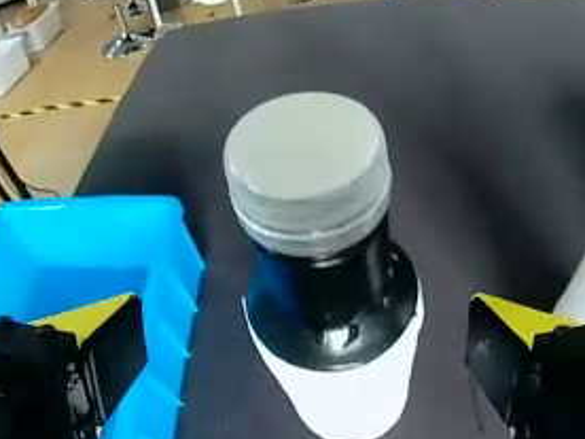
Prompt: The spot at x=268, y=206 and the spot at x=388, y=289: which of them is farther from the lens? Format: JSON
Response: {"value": "spot at x=388, y=289"}

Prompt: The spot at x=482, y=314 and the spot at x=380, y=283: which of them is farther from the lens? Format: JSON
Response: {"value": "spot at x=380, y=283"}

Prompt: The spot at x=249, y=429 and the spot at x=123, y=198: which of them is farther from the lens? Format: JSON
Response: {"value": "spot at x=123, y=198"}

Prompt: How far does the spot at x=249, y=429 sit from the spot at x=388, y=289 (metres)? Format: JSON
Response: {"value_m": 0.163}

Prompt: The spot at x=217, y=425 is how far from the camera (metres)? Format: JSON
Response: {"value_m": 0.247}

